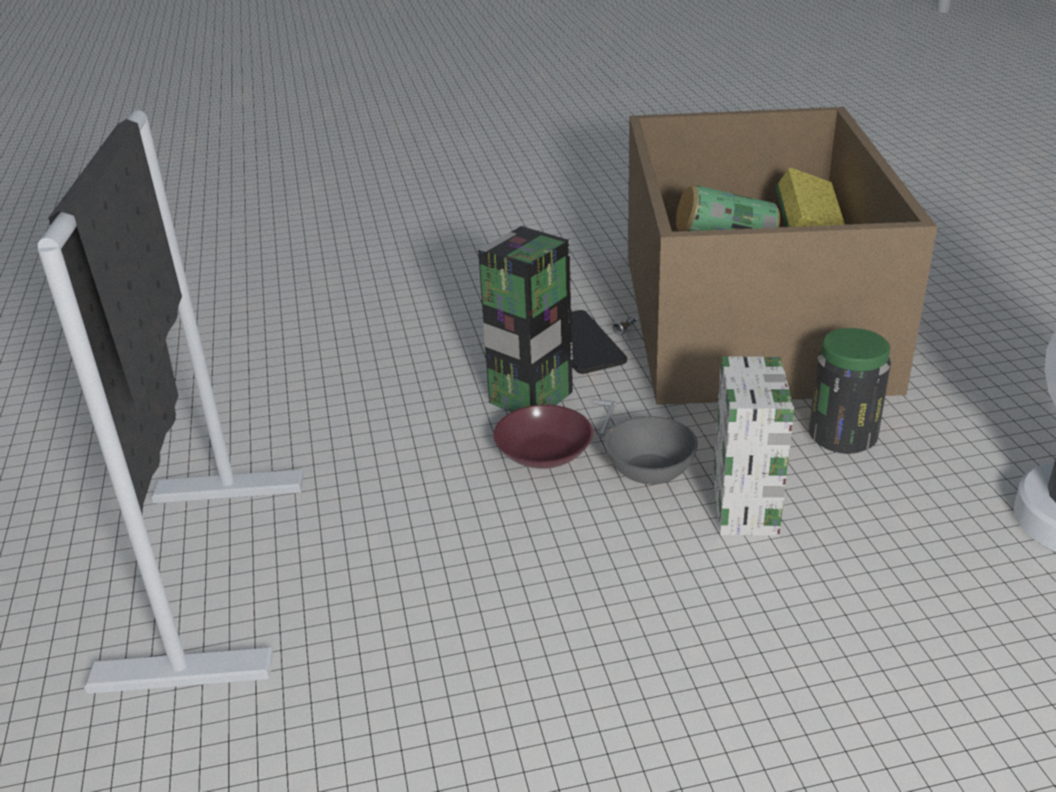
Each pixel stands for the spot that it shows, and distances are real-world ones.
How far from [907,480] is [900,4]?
6.710 ft

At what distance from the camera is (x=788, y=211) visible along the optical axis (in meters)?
1.438

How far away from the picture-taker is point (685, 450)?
3.901 ft

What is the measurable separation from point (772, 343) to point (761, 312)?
1.74 inches

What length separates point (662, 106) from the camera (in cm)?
220.3

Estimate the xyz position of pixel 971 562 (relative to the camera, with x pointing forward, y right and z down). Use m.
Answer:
(1.050, 0.431, 0.162)

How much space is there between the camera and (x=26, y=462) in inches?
49.36

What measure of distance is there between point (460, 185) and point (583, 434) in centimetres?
81.2

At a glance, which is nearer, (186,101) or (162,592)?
(162,592)

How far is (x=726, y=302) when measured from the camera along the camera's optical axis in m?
1.224

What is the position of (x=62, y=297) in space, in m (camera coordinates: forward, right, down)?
(0.753, -0.324, -0.068)

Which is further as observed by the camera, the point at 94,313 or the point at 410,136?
the point at 410,136

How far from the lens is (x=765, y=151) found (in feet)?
5.022

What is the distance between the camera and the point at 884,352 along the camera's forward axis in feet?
3.753

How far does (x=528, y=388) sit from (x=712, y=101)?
1191 millimetres

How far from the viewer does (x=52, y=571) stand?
1.094 m
